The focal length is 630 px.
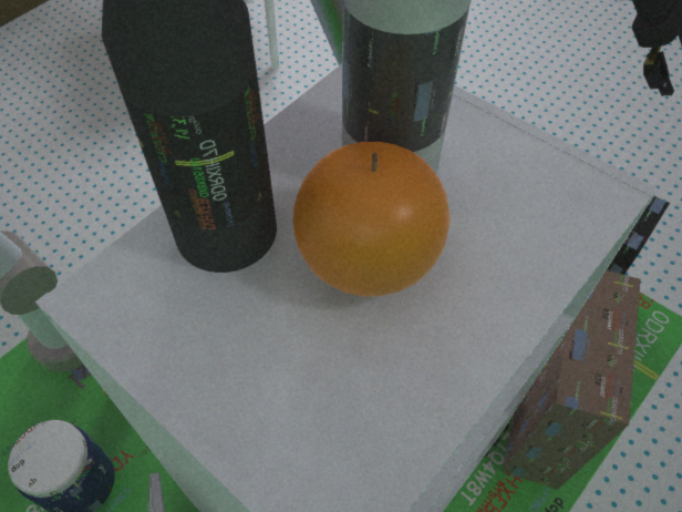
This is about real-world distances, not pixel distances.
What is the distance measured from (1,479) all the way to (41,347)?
16.1cm

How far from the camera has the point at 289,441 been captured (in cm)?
29.4

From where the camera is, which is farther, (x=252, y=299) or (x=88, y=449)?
(x=88, y=449)

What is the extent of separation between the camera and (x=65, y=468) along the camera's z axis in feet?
2.028

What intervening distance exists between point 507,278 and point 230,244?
0.498ft

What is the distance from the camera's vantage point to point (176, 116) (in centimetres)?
25.6

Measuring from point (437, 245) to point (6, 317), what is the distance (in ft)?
4.988

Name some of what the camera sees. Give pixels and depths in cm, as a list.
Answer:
- box (579, 389): 56.2 cm
- jar (61, 470): 61.7 cm

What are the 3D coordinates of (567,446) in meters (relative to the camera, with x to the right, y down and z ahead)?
(0.220, 0.185, 0.616)

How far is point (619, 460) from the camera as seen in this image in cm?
134.1

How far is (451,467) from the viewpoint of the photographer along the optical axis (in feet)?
1.418

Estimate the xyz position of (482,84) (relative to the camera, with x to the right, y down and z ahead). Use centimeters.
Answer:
(44.4, -54.0, 202.6)

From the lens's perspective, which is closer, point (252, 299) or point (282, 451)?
point (282, 451)

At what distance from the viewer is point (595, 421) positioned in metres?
0.559

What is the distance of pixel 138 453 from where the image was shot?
73.2 centimetres

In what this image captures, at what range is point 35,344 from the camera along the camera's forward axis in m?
0.776

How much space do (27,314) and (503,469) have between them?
1.893ft
